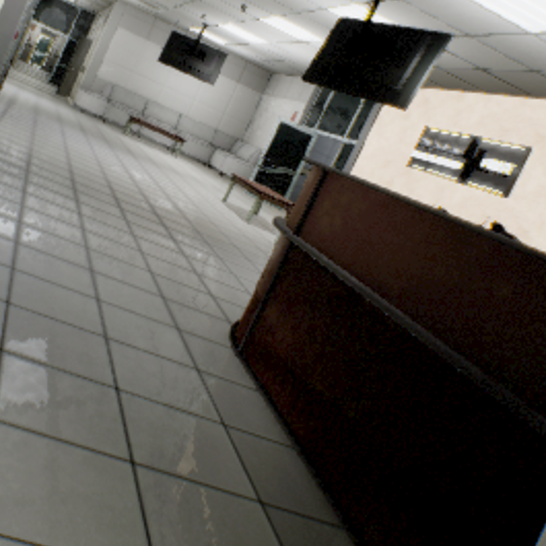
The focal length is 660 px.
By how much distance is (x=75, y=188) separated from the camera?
20.9 feet

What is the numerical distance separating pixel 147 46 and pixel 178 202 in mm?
10698

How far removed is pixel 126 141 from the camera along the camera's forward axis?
14.8 m

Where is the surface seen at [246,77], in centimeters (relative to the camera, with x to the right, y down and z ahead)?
(-83, -586, 1900)

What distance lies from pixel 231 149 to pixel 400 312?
16.9 metres

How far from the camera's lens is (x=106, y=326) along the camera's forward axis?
131 inches

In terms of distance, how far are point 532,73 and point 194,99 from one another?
39.5 feet

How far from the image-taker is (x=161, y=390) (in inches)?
117

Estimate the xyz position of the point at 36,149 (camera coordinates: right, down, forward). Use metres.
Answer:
(-2.89, -1.51, 7.55)

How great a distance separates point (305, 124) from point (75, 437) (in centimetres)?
1449

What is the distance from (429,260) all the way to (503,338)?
0.51m

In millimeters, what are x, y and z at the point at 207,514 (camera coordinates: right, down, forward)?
(-234, 751, 2271)

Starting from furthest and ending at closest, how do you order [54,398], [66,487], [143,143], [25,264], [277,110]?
[277,110]
[143,143]
[25,264]
[54,398]
[66,487]

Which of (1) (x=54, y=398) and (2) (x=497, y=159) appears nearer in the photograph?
(1) (x=54, y=398)

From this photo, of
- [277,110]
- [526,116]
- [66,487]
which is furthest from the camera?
[277,110]

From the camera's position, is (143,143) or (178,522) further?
(143,143)

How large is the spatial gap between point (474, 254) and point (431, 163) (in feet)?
29.0

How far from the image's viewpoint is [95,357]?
293cm

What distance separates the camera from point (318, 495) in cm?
282

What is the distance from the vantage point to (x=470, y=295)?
2484 mm

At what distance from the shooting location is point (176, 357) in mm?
3419

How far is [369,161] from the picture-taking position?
12773 mm

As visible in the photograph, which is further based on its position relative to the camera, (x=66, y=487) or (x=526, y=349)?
(x=526, y=349)
